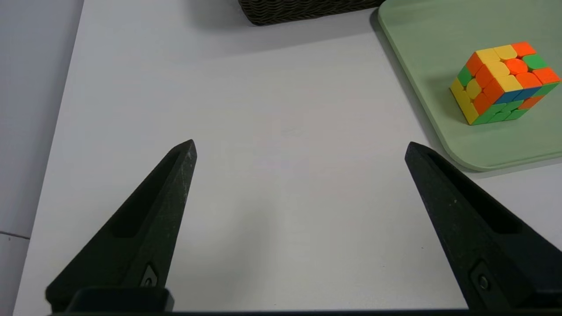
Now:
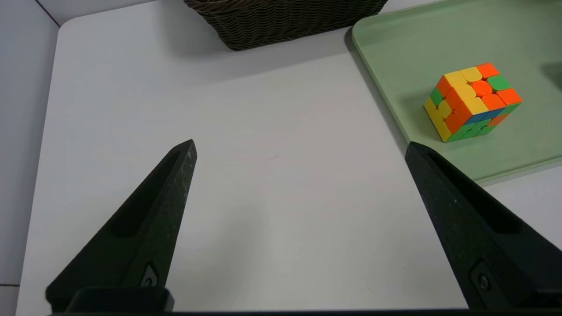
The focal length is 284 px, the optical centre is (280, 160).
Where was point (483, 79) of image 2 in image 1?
[518, 57]
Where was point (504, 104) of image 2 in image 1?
[540, 83]
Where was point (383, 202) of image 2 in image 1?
[403, 180]
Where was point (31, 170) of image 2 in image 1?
[51, 130]
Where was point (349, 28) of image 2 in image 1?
[376, 8]
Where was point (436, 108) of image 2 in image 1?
[464, 88]
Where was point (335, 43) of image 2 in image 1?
[360, 22]
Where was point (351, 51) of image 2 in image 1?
[376, 31]
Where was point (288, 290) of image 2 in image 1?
[299, 261]
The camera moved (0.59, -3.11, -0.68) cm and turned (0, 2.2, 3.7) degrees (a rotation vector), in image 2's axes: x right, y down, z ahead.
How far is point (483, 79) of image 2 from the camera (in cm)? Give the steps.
Match in image 1: (518, 57)
Lens distortion: small
With the camera's turn undone = (518, 57) rotated by (0, -2.2, -3.7) degrees = (493, 46)
Parallax in y = 46 - 79 = -33 px
Pixels from centre = 46 - 160 = -114 px
Depth = (focal length × move down - pixels from centre × move ahead) / parallax = (284 × (-3.11) - (-114) × (-0.68)) / (-33) = (-883.24 - 77.52) / (-33) = -960.76 / (-33) = 29.1 cm
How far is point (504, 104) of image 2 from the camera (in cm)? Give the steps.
Match in image 1: (540, 83)
Lens distortion: small
With the camera's turn undone = (540, 83) rotated by (0, -2.2, -3.7) degrees = (515, 70)
Parallax in y = 70 - 104 = -34 px
Pixels from centre = 70 - 160 = -90 px
Depth = (focal length × move down - pixels from centre × move ahead) / parallax = (284 × (-3.11) - (-90) × (-0.68)) / (-34) = (-883.24 - 61.2) / (-34) = -944.44 / (-34) = 27.8 cm
